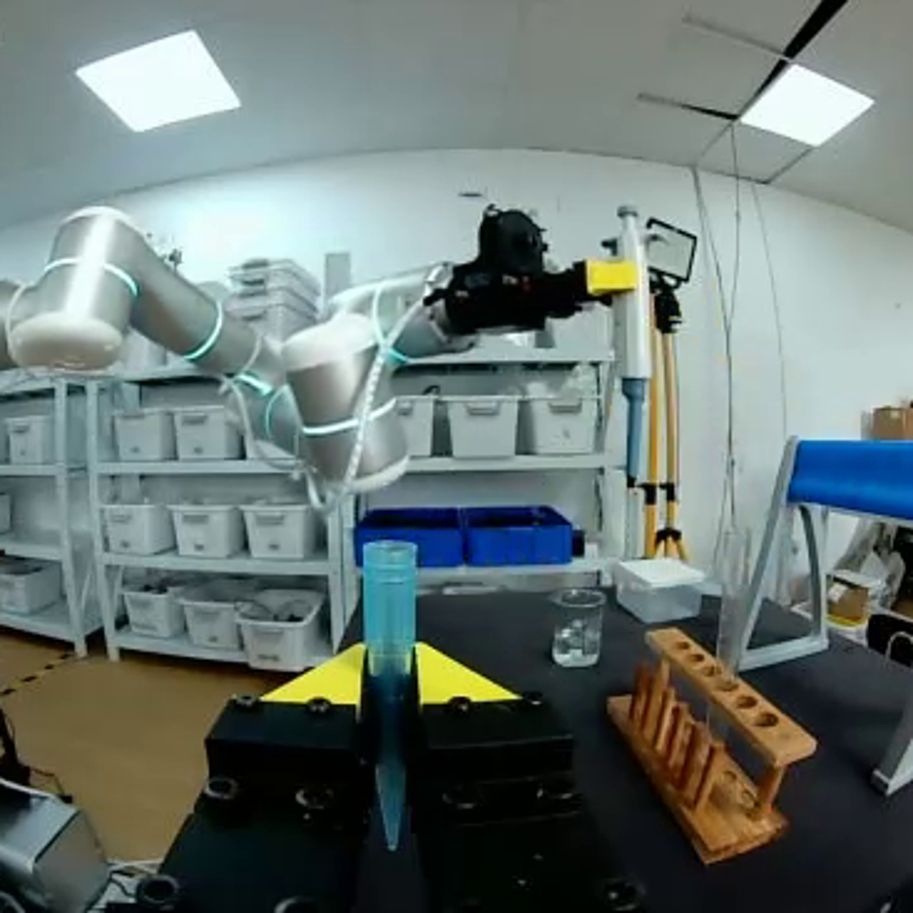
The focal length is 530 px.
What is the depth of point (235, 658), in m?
2.08
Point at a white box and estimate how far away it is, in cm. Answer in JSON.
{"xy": [478, 419], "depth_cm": 193.2}
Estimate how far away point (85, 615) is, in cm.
231.2
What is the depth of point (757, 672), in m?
0.46
